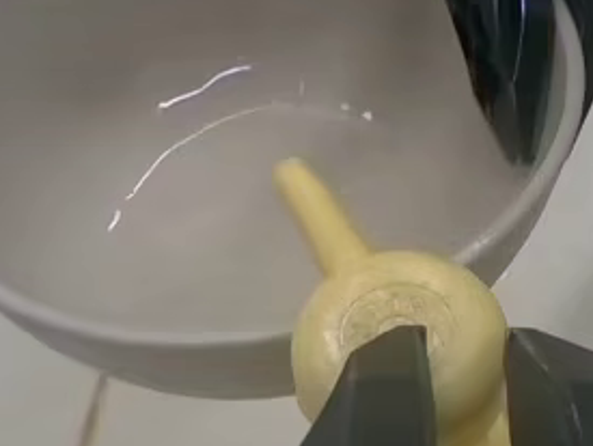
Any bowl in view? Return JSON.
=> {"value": true}
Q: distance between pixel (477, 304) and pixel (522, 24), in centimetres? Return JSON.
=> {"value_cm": 6.6}
